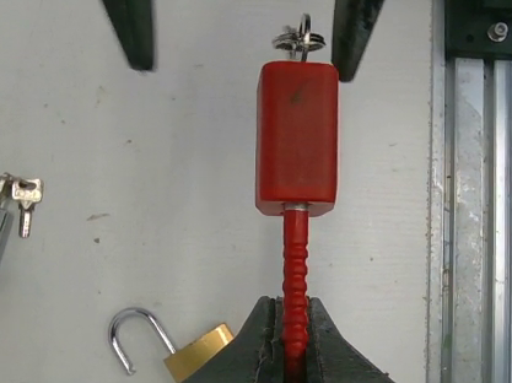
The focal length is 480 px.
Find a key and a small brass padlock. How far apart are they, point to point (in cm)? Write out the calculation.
Key: pixel (26, 190), depth ≈ 32.6 cm
Small brass padlock: pixel (187, 361), depth ≈ 31.6 cm
Gap in the image plane ≈ 16.0 cm
Depth gap = 32.6 − 31.6 = 1.0 cm
Total distance = √(gap in the image plane² + depth gap²) = √(16.0² + 1.0²) = 16.0 cm
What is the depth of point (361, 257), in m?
0.34
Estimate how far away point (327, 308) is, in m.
0.34
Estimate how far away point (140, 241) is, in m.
0.33
